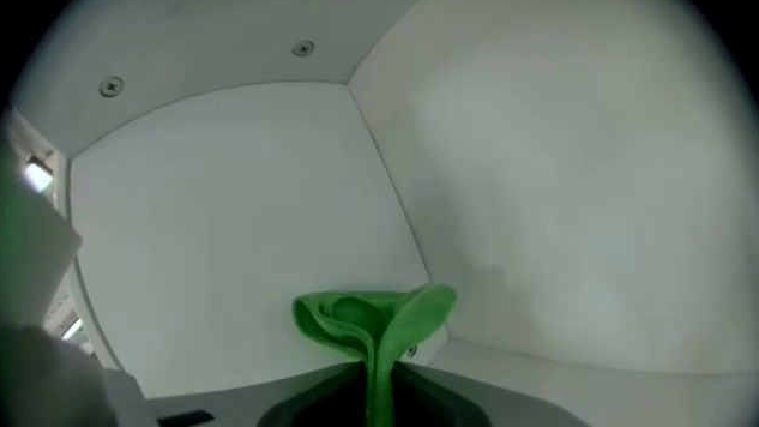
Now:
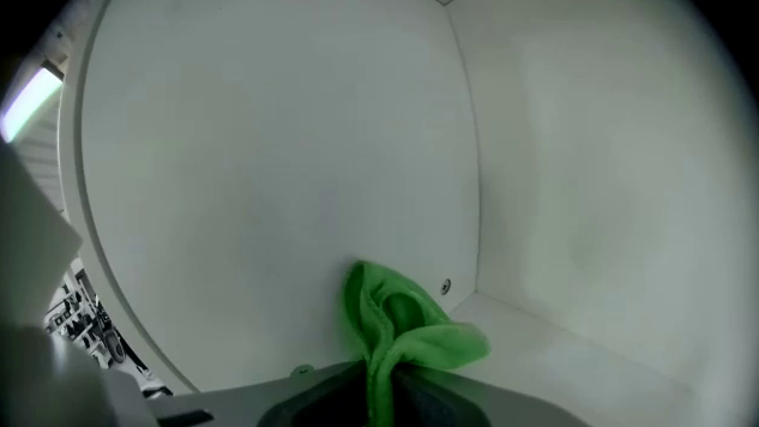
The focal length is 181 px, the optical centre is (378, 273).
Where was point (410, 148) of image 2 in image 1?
[331, 261]
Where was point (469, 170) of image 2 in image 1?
[401, 245]
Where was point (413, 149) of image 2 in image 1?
[334, 261]
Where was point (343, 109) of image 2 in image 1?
[265, 261]
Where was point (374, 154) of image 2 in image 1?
[300, 283]
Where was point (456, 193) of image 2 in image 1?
[391, 272]
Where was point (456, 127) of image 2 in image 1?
[375, 215]
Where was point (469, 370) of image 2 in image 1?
hidden
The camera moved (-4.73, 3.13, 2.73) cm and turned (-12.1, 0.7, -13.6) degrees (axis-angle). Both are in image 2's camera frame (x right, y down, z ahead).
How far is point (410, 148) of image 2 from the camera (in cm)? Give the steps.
Same point in image 1: (331, 261)
Lens distortion: too large to triangulate
Estimated depth ≈ 9.3 cm
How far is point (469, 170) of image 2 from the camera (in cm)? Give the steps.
Same point in image 1: (401, 245)
Lens distortion: too large to triangulate
Estimated depth ≈ 13.2 cm
